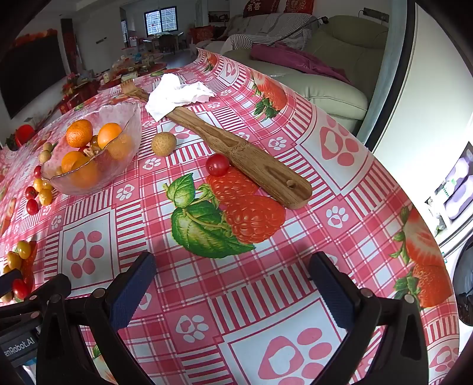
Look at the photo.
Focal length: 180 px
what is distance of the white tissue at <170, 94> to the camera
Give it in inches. about 8.0 inches
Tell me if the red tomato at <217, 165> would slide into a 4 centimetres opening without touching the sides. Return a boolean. true
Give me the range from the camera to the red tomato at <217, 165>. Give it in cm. about 14.2 centimetres
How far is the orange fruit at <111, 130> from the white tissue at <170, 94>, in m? about 0.095 metres
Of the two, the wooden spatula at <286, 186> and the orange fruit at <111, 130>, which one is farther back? the orange fruit
